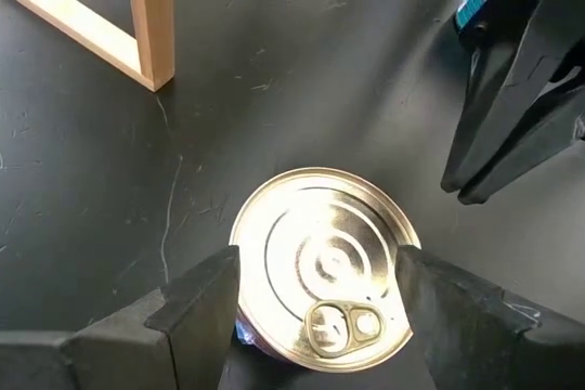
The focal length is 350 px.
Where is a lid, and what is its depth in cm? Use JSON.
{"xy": [322, 228], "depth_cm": 15.1}
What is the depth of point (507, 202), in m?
0.24
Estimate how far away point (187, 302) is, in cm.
6.8
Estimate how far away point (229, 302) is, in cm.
9.0
